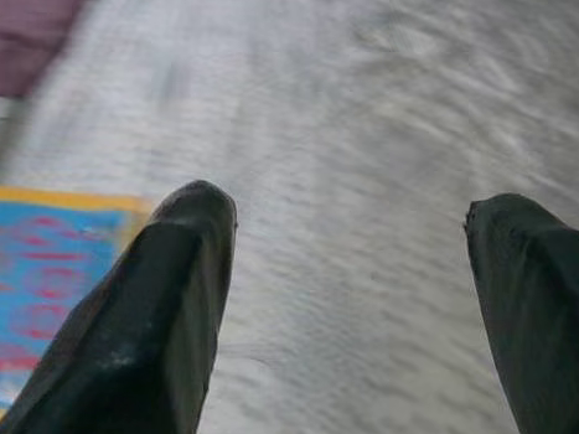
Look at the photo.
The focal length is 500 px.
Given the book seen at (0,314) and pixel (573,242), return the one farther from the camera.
The book seen at (0,314).
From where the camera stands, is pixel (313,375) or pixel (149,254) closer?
Pixel (149,254).
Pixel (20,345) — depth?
0.282 metres.
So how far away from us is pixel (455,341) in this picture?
0.311 metres.
